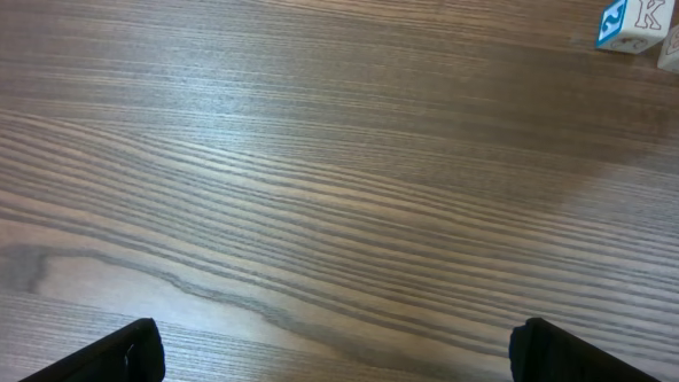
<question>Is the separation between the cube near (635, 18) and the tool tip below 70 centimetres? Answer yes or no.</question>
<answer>yes</answer>
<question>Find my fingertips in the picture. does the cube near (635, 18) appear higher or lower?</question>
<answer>higher</answer>
